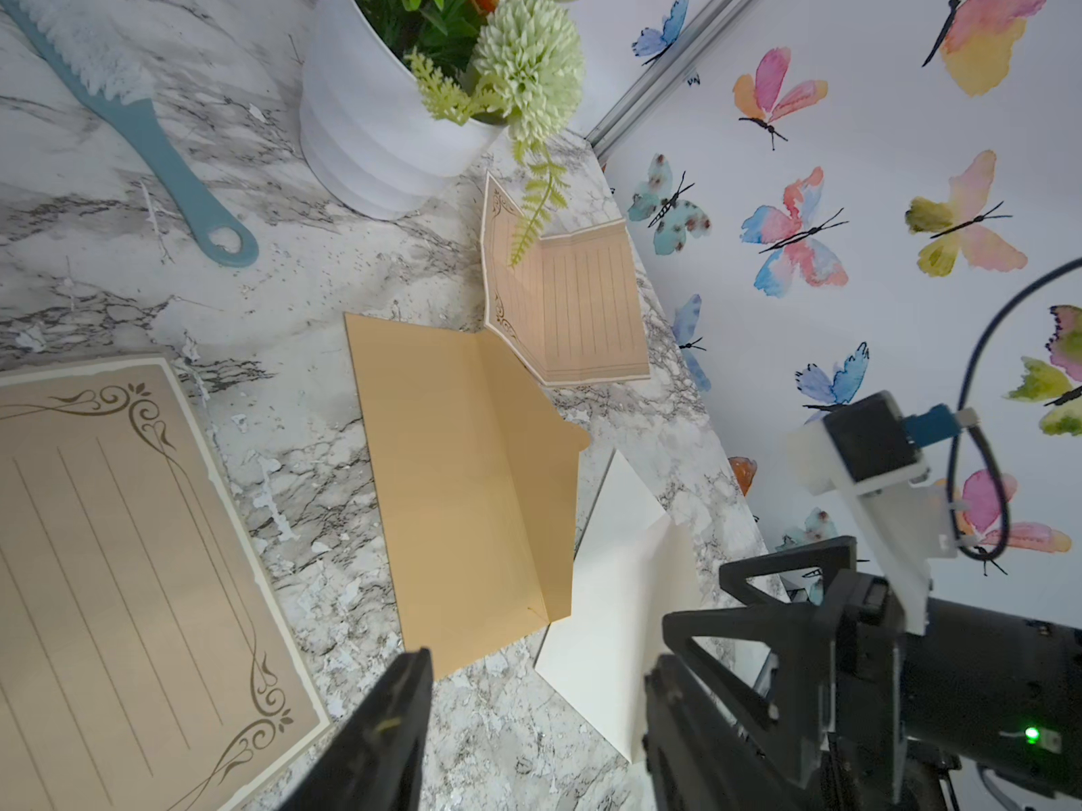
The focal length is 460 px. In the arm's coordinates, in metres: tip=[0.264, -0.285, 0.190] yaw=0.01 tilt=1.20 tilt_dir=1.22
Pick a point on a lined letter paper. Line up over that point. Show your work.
Lined letter paper: pixel (53, 562)
Spot straight below the gripper: (269, 704)
Offset right in the picture ≈ -0.092 m
Offset up in the picture ≈ 0.041 m
Picture right, in the arm's axes = (cos(yaw), sin(yaw)) = (cos(0.01), sin(0.01)) = (1.000, 0.010)
Picture up, in the arm's axes = (-sin(yaw), cos(yaw)) = (-0.010, 1.000)
Move = offset right × picture right + offset up × picture up = -0.092 × (1.000, 0.010) + 0.041 × (-0.010, 1.000) = (-0.092, 0.040) m
Goal = tip + move = (0.264, -0.285) + (-0.092, 0.040) = (0.172, -0.245) m
Distance to move = √((-0.092)² + 0.040²) = 0.100 m
Lined up to begin with (within 0.02 m)? 0.100 ≥ 0.02, so no
